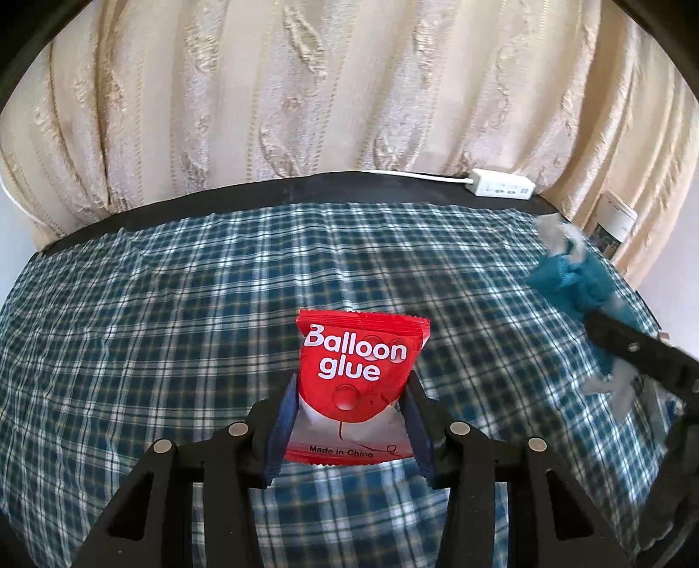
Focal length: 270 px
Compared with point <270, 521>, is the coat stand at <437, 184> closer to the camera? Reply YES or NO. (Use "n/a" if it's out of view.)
n/a
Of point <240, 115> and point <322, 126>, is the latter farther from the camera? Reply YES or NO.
YES.
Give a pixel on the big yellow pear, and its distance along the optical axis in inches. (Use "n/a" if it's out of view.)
n/a
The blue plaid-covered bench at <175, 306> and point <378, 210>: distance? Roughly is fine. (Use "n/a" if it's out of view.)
10 inches.
